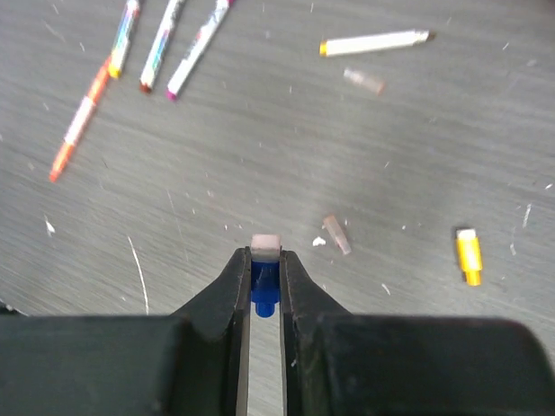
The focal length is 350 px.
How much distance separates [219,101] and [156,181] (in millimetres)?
95

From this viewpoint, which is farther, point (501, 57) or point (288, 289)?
point (501, 57)

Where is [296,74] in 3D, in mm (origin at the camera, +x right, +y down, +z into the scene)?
(16, -114, 302)

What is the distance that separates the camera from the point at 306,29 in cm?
30.1

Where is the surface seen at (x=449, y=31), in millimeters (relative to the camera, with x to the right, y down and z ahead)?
(132, -136, 274)

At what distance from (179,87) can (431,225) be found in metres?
0.246

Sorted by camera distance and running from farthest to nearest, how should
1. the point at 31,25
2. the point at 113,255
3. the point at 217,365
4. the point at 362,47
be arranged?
the point at 31,25, the point at 113,255, the point at 362,47, the point at 217,365

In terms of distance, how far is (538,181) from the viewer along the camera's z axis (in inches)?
10.13

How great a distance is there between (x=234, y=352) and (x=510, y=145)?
272 mm

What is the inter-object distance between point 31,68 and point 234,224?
0.929 feet

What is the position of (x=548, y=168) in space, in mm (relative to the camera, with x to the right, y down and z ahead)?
(195, -29, 256)

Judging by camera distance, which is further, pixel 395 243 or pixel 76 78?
pixel 76 78

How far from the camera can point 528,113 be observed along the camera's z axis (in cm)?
26.0

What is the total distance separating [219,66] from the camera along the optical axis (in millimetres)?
319

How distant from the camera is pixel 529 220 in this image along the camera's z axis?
0.258m

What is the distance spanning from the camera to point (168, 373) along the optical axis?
0.040 m

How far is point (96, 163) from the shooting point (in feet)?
1.144

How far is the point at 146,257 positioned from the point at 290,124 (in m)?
0.183

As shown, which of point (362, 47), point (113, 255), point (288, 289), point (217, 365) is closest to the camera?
point (217, 365)

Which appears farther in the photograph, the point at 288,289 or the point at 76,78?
the point at 76,78

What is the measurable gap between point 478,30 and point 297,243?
8.44 inches

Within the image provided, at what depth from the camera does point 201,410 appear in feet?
0.189

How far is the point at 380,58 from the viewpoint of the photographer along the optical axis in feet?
0.938
